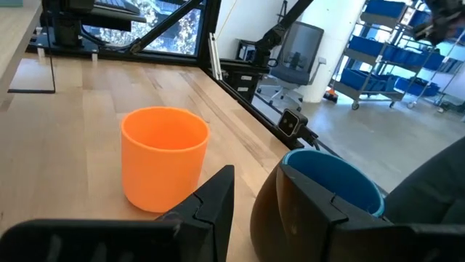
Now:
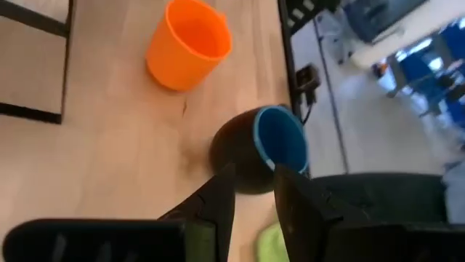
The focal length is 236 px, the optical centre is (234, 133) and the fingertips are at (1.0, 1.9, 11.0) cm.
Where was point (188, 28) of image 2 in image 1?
[156, 135]
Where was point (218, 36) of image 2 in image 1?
[191, 127]
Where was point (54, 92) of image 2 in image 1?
out of view
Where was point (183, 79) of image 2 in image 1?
[172, 193]
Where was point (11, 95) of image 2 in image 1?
out of view
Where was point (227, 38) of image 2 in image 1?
[201, 123]
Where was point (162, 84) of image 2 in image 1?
[147, 210]
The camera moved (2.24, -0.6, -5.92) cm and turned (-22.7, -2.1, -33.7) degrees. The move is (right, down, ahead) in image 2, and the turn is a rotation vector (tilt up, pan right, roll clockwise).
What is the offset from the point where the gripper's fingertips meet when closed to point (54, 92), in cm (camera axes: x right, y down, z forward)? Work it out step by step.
Same point in image 1: out of view, so can't triangulate
Depth by eye ≈ 24.2 cm
Right of the camera ≈ -18.7 cm
Down from the camera ≈ -4.3 cm
From the fingertips = (right, down, depth) − fingertips = (-18.7, -4.3, 24.2) − (1.0, 1.9, 11.0) = (-19.7, -6.2, 13.2) cm
If I closed now, would that point be between the fingertips? no
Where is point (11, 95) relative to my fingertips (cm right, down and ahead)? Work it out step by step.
Same point in image 1: out of view, so can't triangulate
Depth by eye ≈ 22.1 cm
Right of the camera ≈ -21.1 cm
Down from the camera ≈ -3.6 cm
From the fingertips = (right, down, depth) − fingertips = (-21.1, -3.6, 22.1) − (1.0, 1.9, 11.0) = (-22.1, -5.5, 11.1) cm
If I closed now, would that point be between the fingertips? no
